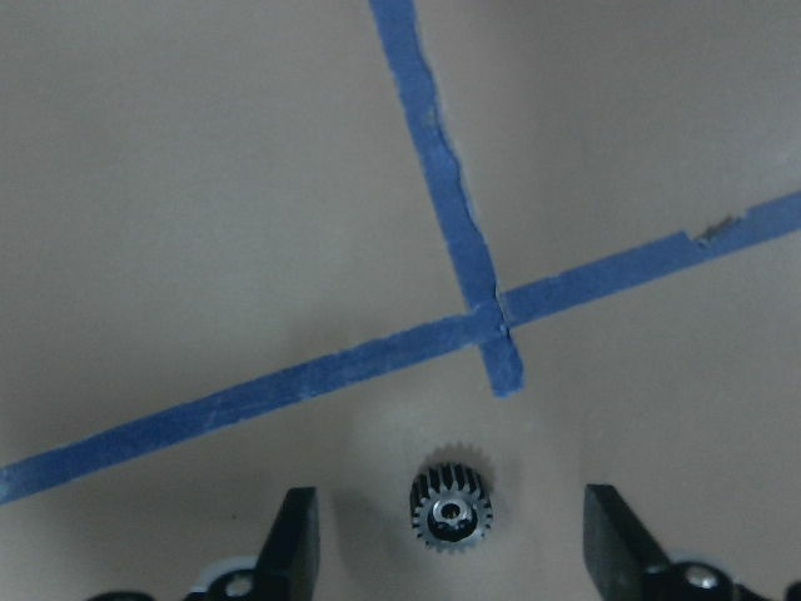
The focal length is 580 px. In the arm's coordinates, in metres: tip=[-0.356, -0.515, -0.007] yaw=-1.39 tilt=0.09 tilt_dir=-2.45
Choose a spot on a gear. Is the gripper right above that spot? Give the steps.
Gear: pixel (452, 507)
Going straight down, the gripper lands at: (448, 511)
Offset right in the picture ≈ 0.001 m
Offset up in the picture ≈ 0.001 m
Picture right, in the arm's axes = (cos(yaw), sin(yaw)) = (cos(-1.39), sin(-1.39)) = (0.180, -0.984)
Picture up, in the arm's axes = (-sin(yaw), cos(yaw)) = (0.984, 0.180)
Move = offset right × picture right + offset up × picture up = 0.001 × (0.180, -0.984) + 0.001 × (0.984, 0.180) = (0.001, -0.001) m
Target = tip + move = (-0.356, -0.515) + (0.001, -0.001) = (-0.355, -0.516) m
Length of the move = √(0.001² + (-0.001)²) = 0.001 m
Lined up (within 0.02 m)? 0.001 < 0.02, so yes
